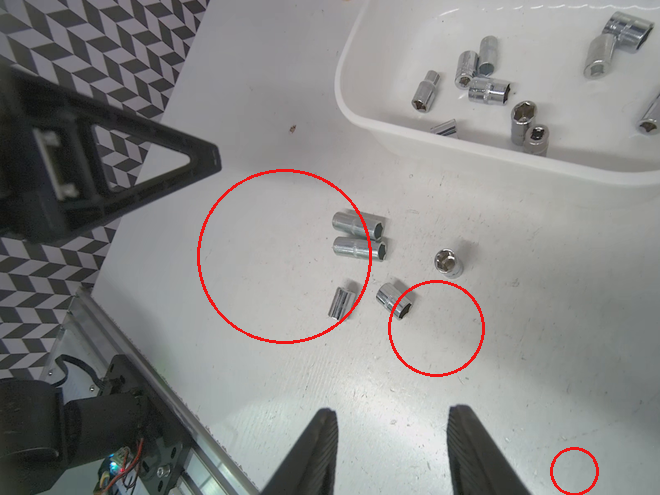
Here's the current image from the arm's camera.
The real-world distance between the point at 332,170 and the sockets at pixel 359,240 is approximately 81 millimetres.
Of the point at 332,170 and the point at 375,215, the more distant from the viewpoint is the point at 332,170.
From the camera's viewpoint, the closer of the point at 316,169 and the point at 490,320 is the point at 490,320.
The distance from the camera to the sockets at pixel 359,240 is 240 millimetres.
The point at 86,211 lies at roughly 150 millimetres from the camera.
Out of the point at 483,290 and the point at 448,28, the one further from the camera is the point at 448,28.
